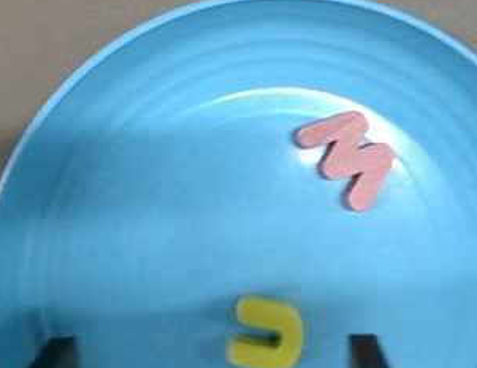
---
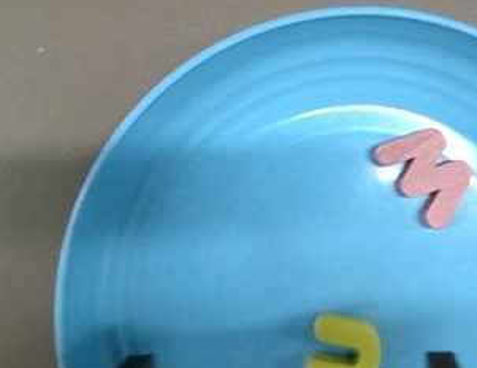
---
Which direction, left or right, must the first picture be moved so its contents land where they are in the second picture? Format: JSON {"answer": "right"}
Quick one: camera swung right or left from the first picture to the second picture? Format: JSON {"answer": "left"}
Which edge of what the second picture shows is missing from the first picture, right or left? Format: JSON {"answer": "left"}
